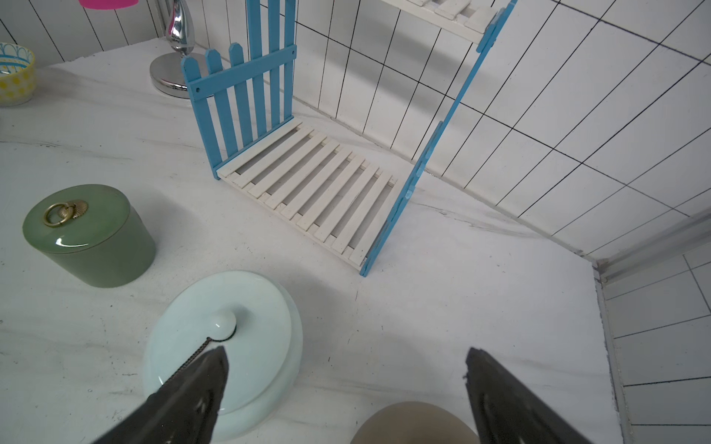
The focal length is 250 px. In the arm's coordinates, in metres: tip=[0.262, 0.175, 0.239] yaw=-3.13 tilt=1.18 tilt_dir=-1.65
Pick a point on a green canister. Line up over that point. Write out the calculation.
Green canister: at (85, 227)
Where the gripper would land: (301, 417)
Gap right in the picture ≈ -0.232 m
Gap up in the picture ≈ 0.128 m
Picture right, in the arm's axes = (cos(yaw), sin(yaw)) = (cos(-3.13), sin(-3.13)) = (-1.000, -0.012)
Picture up, in the arm's axes = (-sin(yaw), cos(yaw)) = (0.012, -1.000)
Move = gap right · picture right + gap up · picture up = -0.232 · (-1.000, -0.012) + 0.128 · (0.012, -1.000) = (0.234, -0.125) m
Goal = tip + move = (0.262, 0.175) + (0.234, -0.125) = (0.496, 0.050) m
Length of the move = √(0.234² + (-0.125)²) = 0.265 m
Lined up to begin with (within 0.02 m)? 0.265 ≥ 0.02, so no
